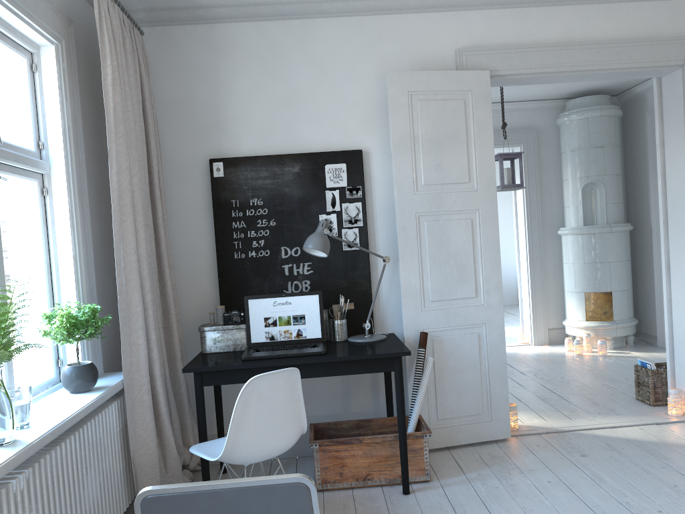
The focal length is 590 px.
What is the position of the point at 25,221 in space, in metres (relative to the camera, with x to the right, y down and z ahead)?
(-1.41, -0.20, 2.63)

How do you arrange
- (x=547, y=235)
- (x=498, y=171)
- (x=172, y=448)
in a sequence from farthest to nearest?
(x=547, y=235), (x=498, y=171), (x=172, y=448)

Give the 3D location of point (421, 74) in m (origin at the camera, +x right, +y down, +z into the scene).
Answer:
(0.48, -1.18, 3.61)

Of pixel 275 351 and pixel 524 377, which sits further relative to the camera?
pixel 524 377

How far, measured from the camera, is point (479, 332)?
147 inches

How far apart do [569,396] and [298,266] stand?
2521mm

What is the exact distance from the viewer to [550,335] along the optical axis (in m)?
6.94

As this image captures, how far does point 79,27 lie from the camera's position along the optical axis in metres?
3.10

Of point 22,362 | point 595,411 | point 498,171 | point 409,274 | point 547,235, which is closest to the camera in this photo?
point 22,362

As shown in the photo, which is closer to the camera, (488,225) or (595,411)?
(488,225)

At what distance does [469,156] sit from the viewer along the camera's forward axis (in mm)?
3696

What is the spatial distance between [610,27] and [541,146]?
3.13 metres

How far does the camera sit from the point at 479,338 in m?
3.74

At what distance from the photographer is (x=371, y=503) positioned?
3023 millimetres

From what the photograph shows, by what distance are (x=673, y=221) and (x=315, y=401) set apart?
2.71 metres

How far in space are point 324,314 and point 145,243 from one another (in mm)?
1117

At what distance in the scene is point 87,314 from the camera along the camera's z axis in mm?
2641

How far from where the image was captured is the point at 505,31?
3.77 meters

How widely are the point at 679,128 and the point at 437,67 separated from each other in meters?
1.66

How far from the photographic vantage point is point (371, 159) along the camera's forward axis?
376cm

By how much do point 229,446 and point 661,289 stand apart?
5417mm

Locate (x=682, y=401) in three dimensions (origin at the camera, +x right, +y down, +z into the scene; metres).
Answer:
(2.34, 0.92, 4.08)

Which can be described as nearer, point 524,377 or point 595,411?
point 595,411
